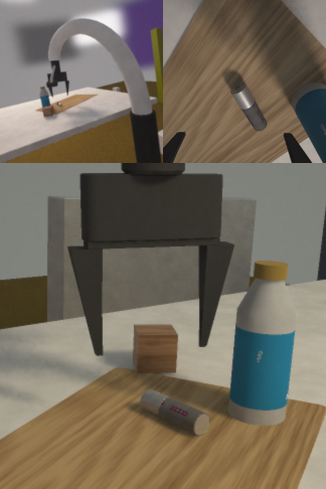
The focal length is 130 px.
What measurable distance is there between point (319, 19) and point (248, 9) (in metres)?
0.08

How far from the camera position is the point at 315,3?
133 mm

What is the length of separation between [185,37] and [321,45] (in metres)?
0.15

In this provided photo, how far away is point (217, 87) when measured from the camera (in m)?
0.17

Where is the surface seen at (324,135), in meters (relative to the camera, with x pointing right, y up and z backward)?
(0.071, -0.048, -0.117)

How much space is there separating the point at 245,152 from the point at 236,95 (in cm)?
13.9

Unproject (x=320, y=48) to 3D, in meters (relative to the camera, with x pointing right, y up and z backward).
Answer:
(0.087, 0.038, -0.153)

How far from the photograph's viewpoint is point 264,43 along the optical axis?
14.8cm

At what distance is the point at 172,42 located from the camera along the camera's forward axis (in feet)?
0.48

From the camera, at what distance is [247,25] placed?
139 mm

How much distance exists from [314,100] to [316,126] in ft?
0.10

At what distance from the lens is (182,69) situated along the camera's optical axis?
0.521 ft

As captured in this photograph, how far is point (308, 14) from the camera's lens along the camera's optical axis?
137 millimetres

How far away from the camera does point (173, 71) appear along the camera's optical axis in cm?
16.0

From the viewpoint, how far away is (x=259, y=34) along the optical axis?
5.64 inches

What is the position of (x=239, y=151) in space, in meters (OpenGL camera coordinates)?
(-0.008, -0.125, -0.235)

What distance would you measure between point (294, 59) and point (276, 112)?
0.267 ft
